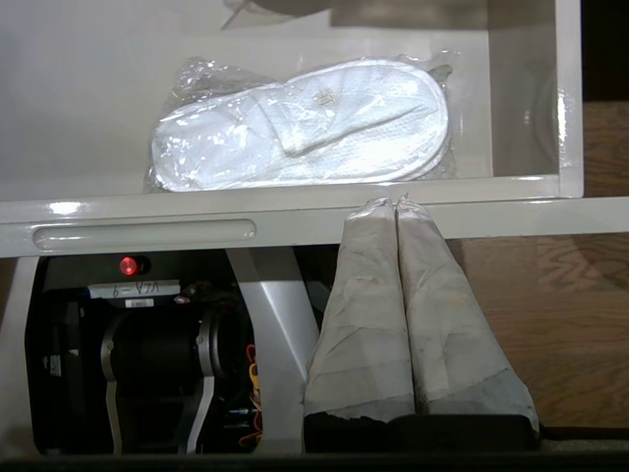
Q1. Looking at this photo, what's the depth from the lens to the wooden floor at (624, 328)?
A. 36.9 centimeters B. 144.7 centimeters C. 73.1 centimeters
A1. C

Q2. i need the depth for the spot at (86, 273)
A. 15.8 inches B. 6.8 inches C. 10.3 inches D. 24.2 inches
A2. D

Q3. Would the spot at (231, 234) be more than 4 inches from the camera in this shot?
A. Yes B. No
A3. A

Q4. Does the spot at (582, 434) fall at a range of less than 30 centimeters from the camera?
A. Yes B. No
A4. B

